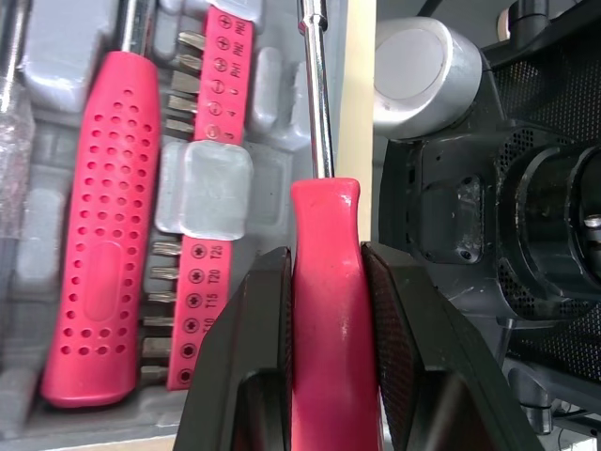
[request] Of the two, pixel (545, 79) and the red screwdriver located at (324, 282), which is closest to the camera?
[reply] The red screwdriver located at (324, 282)
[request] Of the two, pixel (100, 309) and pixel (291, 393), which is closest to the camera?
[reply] Pixel (291, 393)
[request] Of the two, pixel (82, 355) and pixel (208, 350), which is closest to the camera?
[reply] Pixel (208, 350)
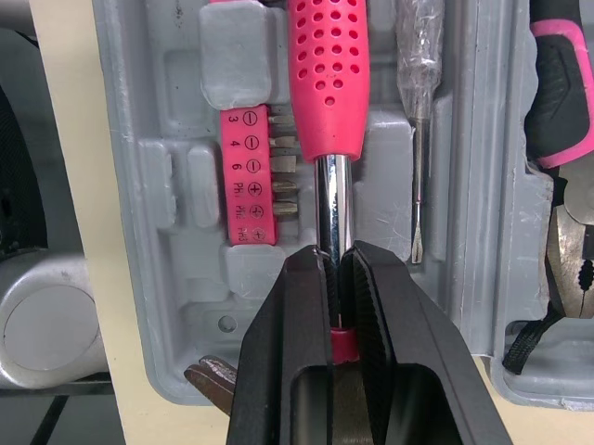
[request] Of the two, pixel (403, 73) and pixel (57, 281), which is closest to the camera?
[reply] Pixel (403, 73)
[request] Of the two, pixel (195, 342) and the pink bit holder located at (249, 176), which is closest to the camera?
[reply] The pink bit holder located at (249, 176)
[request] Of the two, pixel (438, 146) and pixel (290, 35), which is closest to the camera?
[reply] Pixel (290, 35)
